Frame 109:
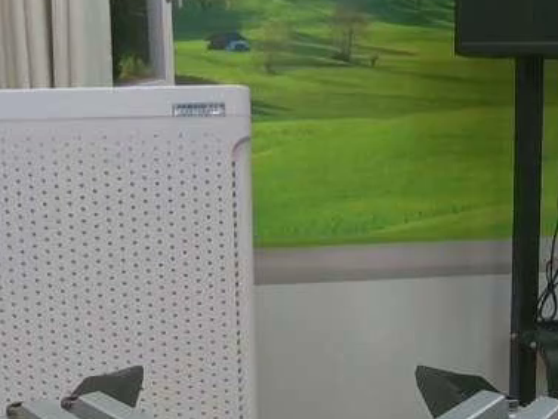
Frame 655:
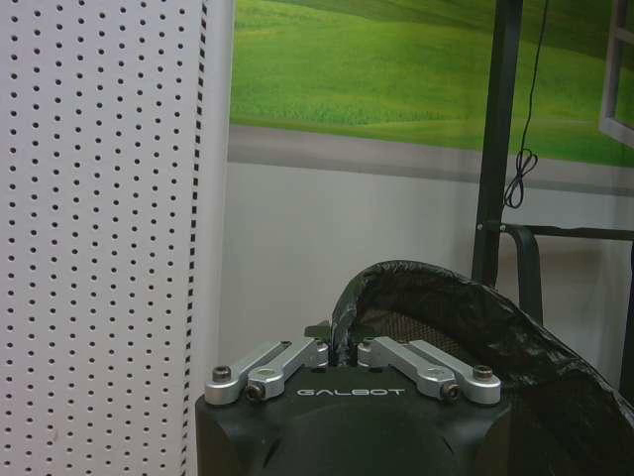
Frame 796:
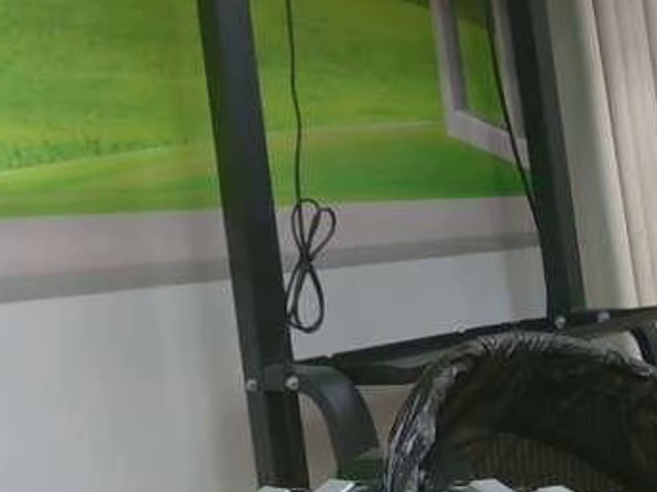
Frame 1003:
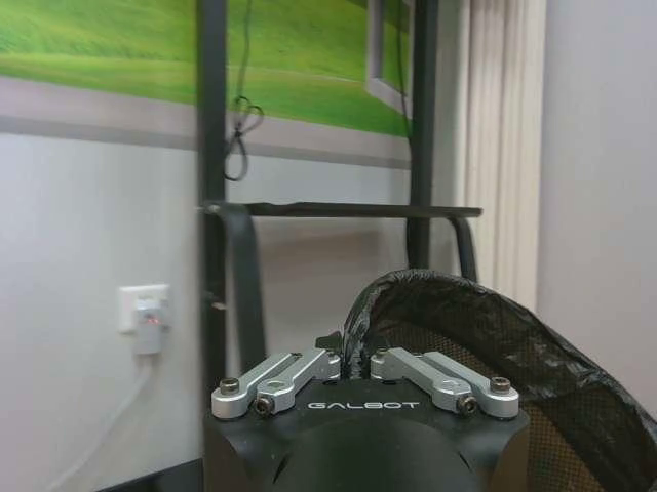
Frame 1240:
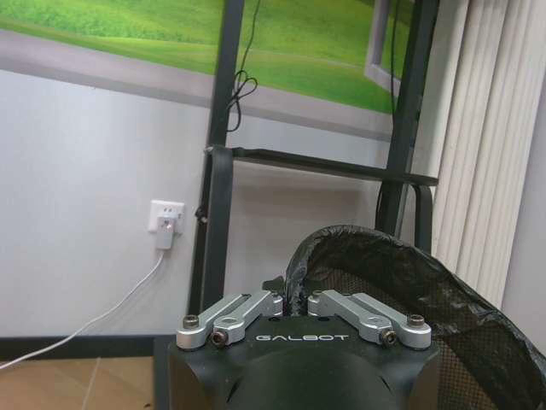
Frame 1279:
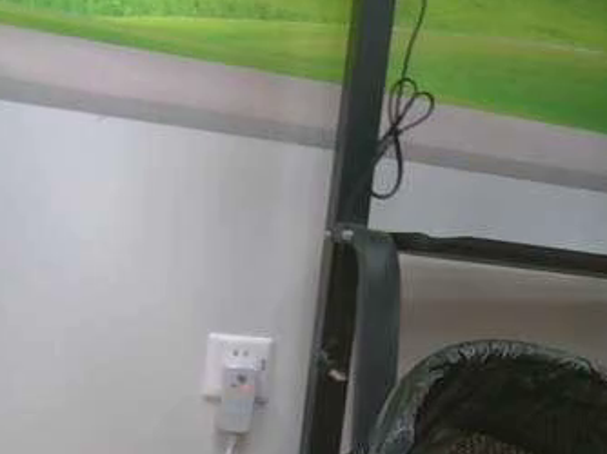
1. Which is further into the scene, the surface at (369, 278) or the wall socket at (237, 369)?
The wall socket at (237, 369).
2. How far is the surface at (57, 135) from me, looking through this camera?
0.89 metres.
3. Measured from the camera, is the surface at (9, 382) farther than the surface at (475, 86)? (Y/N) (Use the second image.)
N.
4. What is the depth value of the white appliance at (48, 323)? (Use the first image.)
0.79 metres.
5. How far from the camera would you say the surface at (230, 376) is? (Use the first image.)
0.82 metres.
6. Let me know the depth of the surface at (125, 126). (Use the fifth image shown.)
0.83 metres.
